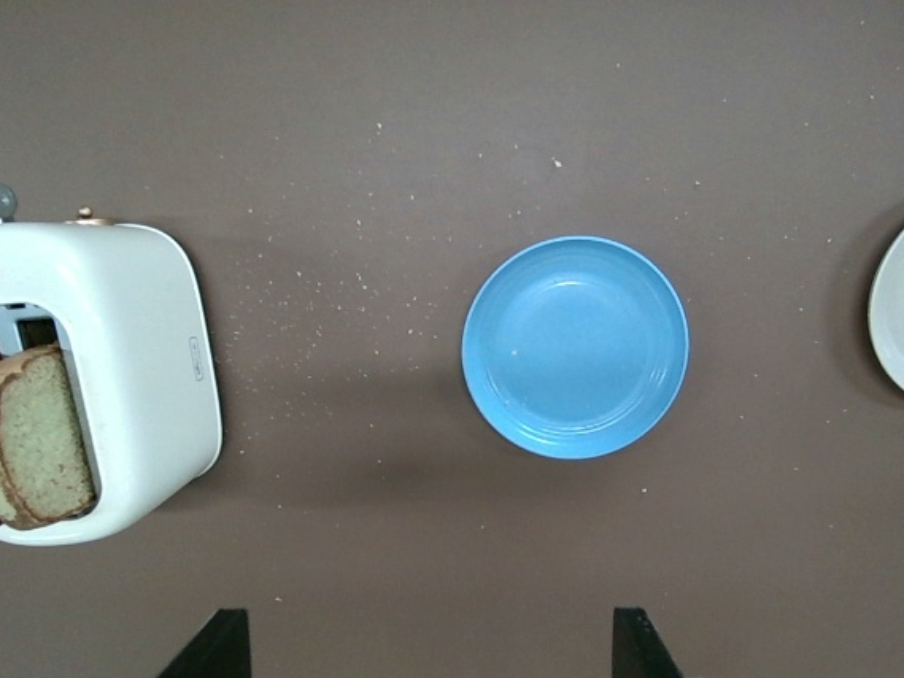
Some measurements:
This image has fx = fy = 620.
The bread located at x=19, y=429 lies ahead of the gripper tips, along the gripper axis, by 202 mm.
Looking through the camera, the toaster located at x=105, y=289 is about 410 mm away.
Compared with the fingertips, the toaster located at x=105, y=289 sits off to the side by 236 mm to the left.
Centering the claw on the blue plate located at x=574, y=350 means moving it 101 mm to the right and 62 mm up.
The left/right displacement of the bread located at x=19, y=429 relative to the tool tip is 261 mm to the left.
